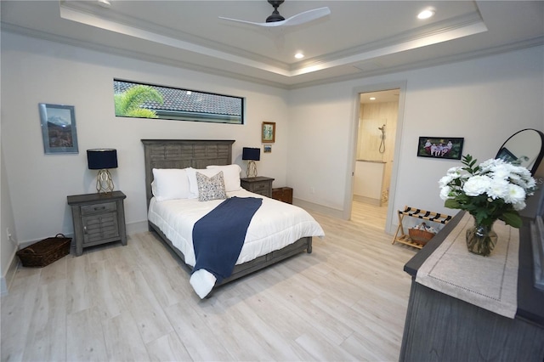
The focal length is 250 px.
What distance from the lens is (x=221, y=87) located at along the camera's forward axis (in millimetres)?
4367

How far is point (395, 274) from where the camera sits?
9.31ft

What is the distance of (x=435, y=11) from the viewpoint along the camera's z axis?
97.3 inches

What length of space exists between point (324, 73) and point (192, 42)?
219 centimetres

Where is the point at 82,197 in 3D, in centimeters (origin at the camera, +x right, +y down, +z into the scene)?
(-239, 21, 310)

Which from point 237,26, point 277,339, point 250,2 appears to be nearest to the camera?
point 277,339

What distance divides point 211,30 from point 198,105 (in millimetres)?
1417

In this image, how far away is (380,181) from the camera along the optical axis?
579 centimetres

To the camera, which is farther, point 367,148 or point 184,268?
point 367,148

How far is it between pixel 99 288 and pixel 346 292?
8.06 feet

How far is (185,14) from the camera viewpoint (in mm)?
2699

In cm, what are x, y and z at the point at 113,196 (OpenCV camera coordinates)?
(-206, 20, 319)

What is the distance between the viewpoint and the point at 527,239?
5.49 feet

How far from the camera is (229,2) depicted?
245cm

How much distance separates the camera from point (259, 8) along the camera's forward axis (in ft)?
8.40

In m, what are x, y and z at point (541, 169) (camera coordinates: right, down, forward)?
(2.85, -0.12, 2.60)

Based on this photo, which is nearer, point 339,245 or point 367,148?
point 339,245

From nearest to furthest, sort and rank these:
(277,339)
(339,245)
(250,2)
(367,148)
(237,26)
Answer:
(277,339) < (250,2) < (237,26) < (339,245) < (367,148)

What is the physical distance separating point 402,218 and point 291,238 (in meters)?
1.94

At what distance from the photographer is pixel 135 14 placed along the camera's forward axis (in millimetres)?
2697

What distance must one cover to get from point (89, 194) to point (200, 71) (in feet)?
8.16

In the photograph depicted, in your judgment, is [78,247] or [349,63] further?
[349,63]

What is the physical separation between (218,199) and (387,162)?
4.62 meters
